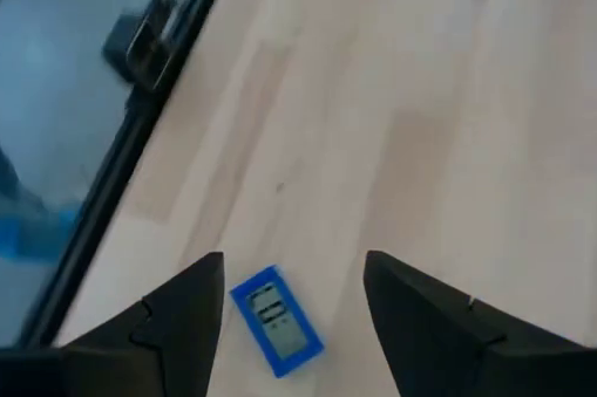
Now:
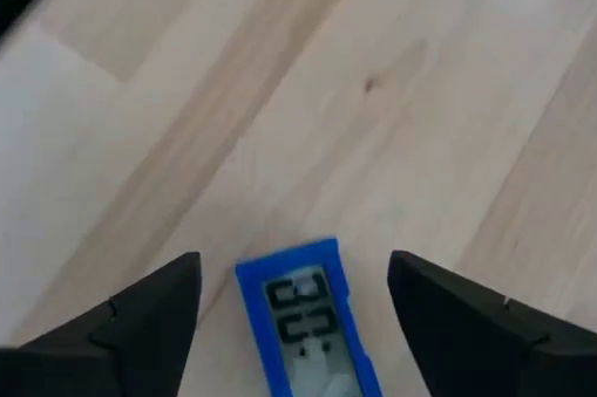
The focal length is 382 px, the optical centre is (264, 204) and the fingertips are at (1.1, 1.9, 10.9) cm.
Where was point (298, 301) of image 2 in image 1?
[265, 301]
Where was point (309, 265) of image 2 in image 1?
[267, 282]
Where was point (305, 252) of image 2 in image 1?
[263, 275]
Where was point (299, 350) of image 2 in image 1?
[272, 325]
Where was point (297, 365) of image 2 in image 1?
[273, 334]
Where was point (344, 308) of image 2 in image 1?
[287, 298]
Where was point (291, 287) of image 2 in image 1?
[260, 295]
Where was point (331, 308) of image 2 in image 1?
[282, 301]
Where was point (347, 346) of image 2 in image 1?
[294, 317]
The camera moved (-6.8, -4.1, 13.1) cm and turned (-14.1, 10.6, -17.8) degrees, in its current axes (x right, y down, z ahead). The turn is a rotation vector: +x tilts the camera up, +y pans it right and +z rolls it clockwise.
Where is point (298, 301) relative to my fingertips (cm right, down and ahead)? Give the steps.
Match in image 1: (265, 301)
Lens distortion: small
Corrected for the turn = (265, 301) rotated by (14.1, -10.6, 17.8) degrees = (180, 192)
Disparity in x = 180 - 298 = -118 px
Pixels from centre = 180 - 264 = -84 px
Depth = (focal length * move right - pixels from centre * move ahead) / disparity = (382 * (-6.8) - (-84) * 13.1) / (-118) = (-2597.6 - (-1100.4)) / (-118) = -1497.2 / (-118) = 12.7 cm
Right of the camera = (x - centre x) * depth / focal length = (298 - 264) * 12.7 / 382 = 1.1 cm
Down from the camera = (y - centre y) * depth / focal length = (301 - 204) * 12.7 / 382 = 3.2 cm
Offset = (right, down, depth) - fingertips = (1.1, 3.2, 12.7) - (1.1, 1.9, 10.9) = (0.0, 1.3, 1.8) cm
Between the fingers? no
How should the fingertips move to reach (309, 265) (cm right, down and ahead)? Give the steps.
Match in image 1: (267, 282)
Lens distortion: small
Corrected for the turn = (267, 282) rotated by (14.1, -10.6, 17.8) degrees = (187, 175)
Disparity in x = 187 - 309 = -122 px
Pixels from centre = 187 - 264 = -77 px
Depth = (focal length * move right - pixels from centre * move ahead) / disparity = (382 * (-6.8) - (-77) * 13.1) / (-122) = (-2597.6 - (-1008.7)) / (-122) = -1588.9 / (-122) = 13.0 cm
Right of the camera = (x - centre x) * depth / focal length = (309 - 264) * 13.0 / 382 = 1.5 cm
Down from the camera = (y - centre y) * depth / focal length = (265 - 204) * 13.0 / 382 = 2.1 cm
Offset = (right, down, depth) - fingertips = (1.5, 2.1, 13.0) - (1.1, 1.9, 10.9) = (0.4, 0.2, 2.1) cm
Between the fingers? no
